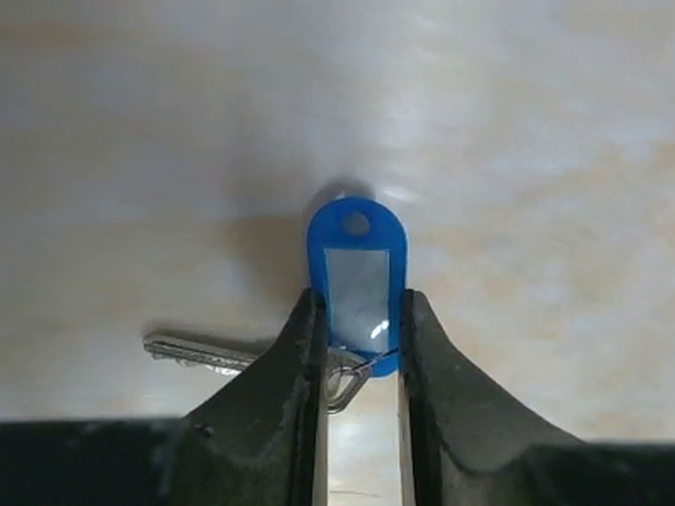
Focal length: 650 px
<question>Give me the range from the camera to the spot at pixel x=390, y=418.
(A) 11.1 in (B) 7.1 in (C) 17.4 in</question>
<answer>B</answer>
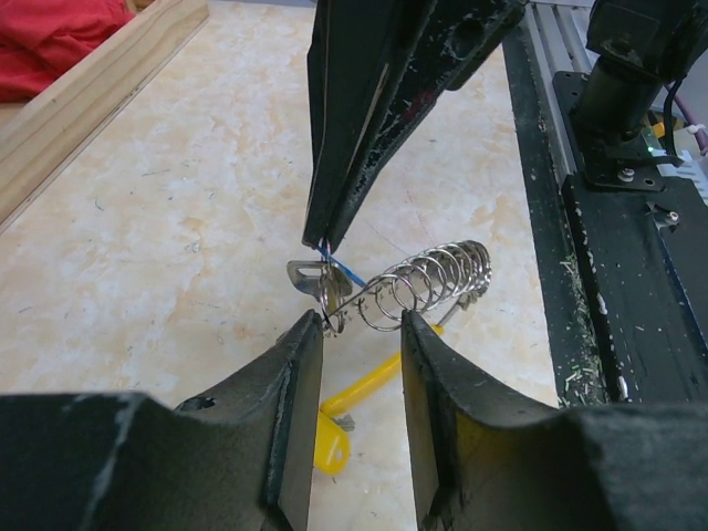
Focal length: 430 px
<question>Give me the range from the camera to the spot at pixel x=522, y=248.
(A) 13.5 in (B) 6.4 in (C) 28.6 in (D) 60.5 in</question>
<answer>A</answer>
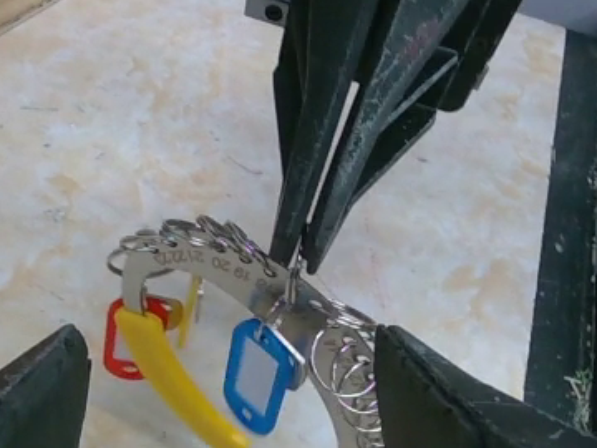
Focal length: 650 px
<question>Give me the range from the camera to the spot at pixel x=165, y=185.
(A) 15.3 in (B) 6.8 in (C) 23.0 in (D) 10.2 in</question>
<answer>A</answer>
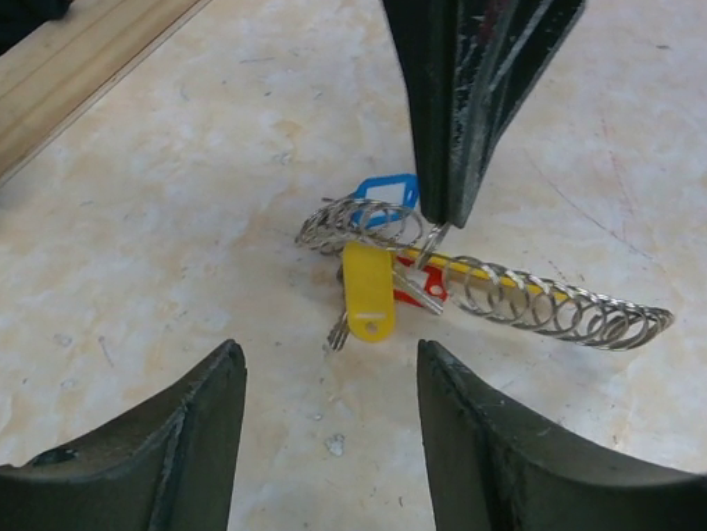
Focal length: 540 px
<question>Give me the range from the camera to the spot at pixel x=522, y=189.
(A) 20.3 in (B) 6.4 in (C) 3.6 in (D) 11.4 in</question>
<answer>D</answer>
